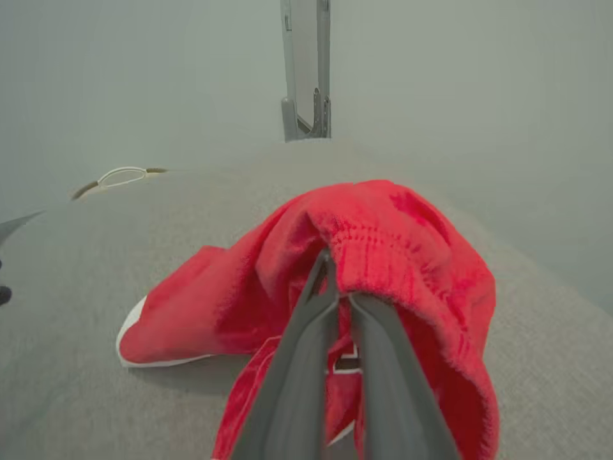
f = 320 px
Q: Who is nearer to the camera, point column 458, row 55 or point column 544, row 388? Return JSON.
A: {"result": "point column 544, row 388"}
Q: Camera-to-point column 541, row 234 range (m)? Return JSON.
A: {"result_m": 0.531}
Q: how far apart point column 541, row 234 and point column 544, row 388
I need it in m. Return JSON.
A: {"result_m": 0.432}
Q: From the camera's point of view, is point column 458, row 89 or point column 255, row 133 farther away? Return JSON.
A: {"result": "point column 255, row 133"}
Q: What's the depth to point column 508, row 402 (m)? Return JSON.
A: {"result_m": 0.195}
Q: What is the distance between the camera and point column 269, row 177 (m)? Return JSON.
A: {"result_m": 0.407}
